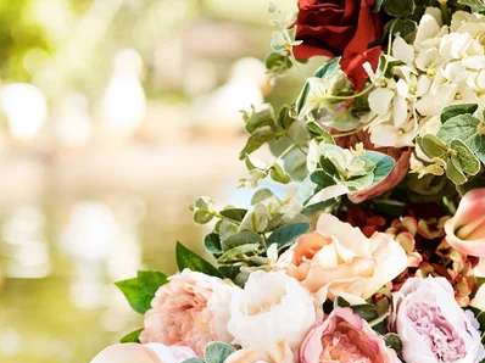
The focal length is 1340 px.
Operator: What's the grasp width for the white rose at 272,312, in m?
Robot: 0.070 meters.
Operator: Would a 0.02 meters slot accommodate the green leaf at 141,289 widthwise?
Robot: No.
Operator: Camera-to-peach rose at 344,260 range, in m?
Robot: 1.075 meters.
